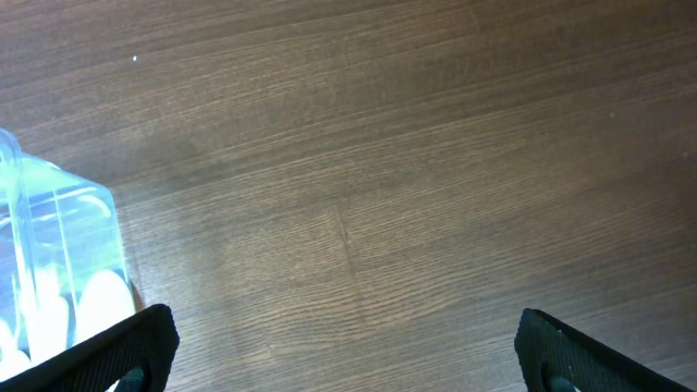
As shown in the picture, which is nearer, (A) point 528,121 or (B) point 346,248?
(B) point 346,248

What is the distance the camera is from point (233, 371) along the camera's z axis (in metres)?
0.26

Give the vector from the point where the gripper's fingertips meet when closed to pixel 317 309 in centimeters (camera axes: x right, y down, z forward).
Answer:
(-2.1, 5.2, 17.2)

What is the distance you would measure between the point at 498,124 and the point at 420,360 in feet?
0.65

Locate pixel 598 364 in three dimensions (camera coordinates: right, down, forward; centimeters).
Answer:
(4.7, 3.2, 6.5)

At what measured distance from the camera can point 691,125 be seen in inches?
11.61

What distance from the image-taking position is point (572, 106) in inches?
11.75

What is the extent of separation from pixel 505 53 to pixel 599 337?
0.24 m

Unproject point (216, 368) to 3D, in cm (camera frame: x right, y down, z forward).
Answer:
(-9.5, 12.9, 25.9)

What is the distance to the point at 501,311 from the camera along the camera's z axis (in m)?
0.27

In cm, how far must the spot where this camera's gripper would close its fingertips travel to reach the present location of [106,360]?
5.4

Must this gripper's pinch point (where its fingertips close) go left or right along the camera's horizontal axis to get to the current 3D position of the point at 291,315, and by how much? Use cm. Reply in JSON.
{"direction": "left", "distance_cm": 4.0}

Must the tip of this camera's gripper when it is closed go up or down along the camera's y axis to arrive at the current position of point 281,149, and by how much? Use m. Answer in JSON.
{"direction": "up", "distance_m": 0.072}

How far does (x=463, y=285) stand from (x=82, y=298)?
291 mm

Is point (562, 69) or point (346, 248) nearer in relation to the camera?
point (346, 248)

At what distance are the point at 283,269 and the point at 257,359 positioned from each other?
6.8 centimetres

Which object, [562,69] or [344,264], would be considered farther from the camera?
[562,69]

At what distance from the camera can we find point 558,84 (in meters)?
0.30

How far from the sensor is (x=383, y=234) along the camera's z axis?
10.94 inches

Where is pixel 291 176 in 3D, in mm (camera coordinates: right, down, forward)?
(-44, -14, 287)

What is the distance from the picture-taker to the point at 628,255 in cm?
27.5

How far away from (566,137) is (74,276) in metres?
0.41

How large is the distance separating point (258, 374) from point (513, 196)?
0.24 m

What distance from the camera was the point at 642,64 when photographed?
0.31m

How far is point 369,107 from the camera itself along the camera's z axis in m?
0.30
